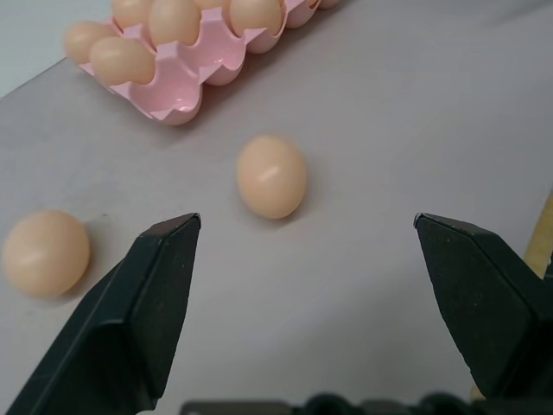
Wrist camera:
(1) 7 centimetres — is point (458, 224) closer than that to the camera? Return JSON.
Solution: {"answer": false}
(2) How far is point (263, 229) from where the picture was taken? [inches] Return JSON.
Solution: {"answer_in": 7.5}
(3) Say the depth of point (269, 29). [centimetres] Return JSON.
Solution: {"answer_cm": 24.3}
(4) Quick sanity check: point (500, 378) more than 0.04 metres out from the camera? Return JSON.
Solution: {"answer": true}
